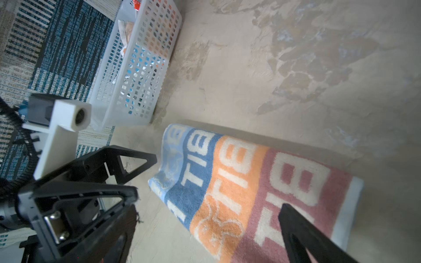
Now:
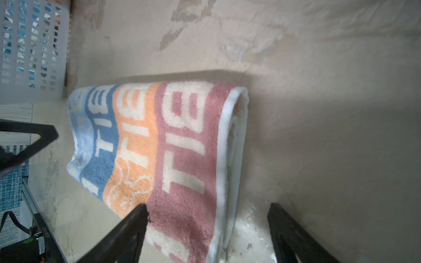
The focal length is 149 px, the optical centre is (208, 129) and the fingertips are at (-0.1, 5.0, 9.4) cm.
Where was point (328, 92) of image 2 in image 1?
out of view
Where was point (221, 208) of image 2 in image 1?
out of view
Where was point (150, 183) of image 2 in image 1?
[240, 229]
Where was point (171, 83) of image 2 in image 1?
[281, 154]
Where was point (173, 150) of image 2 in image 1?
[273, 209]
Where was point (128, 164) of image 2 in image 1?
[218, 204]
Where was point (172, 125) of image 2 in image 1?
[277, 189]
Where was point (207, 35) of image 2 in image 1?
[312, 116]
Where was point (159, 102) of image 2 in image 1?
[267, 166]
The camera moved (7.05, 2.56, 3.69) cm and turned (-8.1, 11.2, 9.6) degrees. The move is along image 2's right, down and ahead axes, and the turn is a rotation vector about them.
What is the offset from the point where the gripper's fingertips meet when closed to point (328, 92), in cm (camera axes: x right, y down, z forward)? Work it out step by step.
Match in image 1: out of view, so can't triangulate
Estimated depth ≈ 8.4 cm
Right of the camera = (x - centre x) × depth / focal length = (328 - 208) × 8.4 / 149 = 6.8 cm
Down from the camera = (y - centre y) × depth / focal length = (92 - 129) × 8.4 / 149 = -2.1 cm
From the fingertips = (right, down, depth) - fingertips = (6.8, -2.1, 8.4) - (-0.1, 5.0, 9.4) = (6.9, -7.1, -1.0) cm
Between the fingers? no
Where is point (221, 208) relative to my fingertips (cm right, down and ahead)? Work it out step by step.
Match in image 1: out of view, so can't triangulate
Estimated depth ≈ 9.8 cm
Right of the camera ≈ 0.9 cm
Down from the camera ≈ 4.9 cm
From the fingertips = (right, down, depth) - fingertips = (0.9, 4.9, 9.8) - (-0.1, 5.0, 9.4) = (1.0, -0.1, 0.4) cm
Between the fingers? yes
